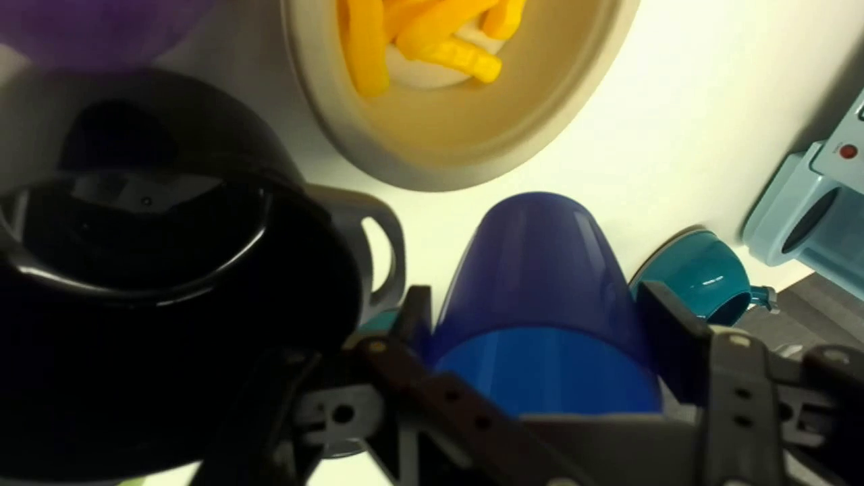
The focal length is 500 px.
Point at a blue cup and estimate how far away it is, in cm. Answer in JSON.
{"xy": [505, 316], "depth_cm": 13.7}
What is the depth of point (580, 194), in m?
0.346
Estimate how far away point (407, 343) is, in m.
0.121
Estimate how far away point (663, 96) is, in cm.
32.8
